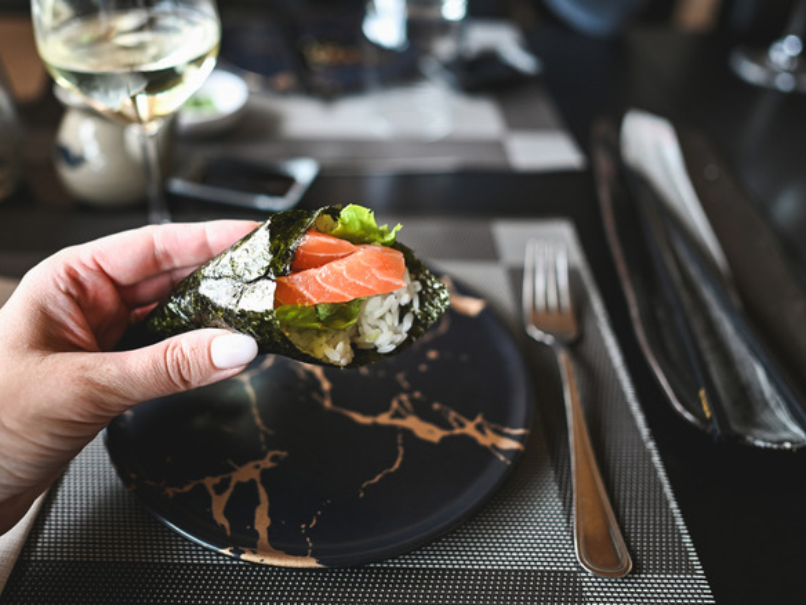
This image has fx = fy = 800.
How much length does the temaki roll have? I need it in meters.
0.116 m
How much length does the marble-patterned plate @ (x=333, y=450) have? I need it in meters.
0.168 m
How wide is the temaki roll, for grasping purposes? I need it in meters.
0.060 m
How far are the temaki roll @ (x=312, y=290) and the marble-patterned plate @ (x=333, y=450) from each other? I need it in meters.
0.071 m
